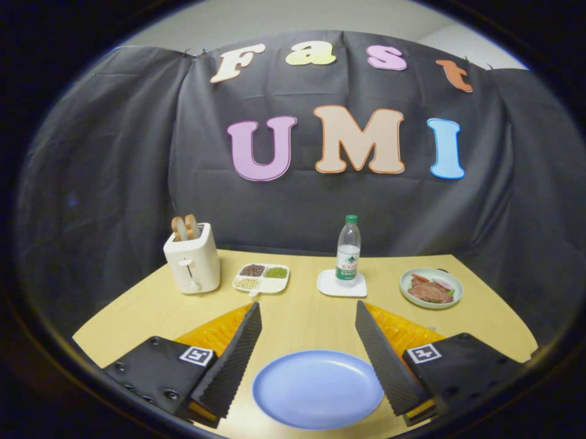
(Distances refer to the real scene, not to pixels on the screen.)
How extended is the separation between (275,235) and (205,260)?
14.45 inches

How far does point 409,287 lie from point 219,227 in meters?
0.734

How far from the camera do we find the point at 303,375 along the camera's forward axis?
0.212 meters

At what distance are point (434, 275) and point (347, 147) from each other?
566mm

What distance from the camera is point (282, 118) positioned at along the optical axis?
626mm

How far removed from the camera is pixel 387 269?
0.585m

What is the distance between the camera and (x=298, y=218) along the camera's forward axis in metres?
0.731

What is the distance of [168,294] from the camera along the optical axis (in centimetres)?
41.4

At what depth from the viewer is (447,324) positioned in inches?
11.28

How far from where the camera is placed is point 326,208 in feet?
2.312

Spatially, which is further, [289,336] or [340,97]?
[340,97]

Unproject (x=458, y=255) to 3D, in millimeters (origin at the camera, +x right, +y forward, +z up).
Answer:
(745, 664, -179)

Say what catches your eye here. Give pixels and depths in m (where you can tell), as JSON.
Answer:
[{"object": "white coaster", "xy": [341, 285], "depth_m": 0.482}, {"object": "wooden table", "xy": [302, 314], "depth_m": 0.386}, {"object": "water bottle", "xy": [348, 250]}, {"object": "blue plate", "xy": [317, 388]}, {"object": "white toaster", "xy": [193, 262], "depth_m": 0.409}]

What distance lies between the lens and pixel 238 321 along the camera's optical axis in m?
0.104

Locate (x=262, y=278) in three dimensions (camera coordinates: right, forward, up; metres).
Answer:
(-0.082, 0.505, -0.179)

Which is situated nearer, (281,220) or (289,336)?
(289,336)

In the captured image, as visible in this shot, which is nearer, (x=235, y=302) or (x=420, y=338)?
(x=420, y=338)

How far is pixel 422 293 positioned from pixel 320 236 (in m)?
0.431
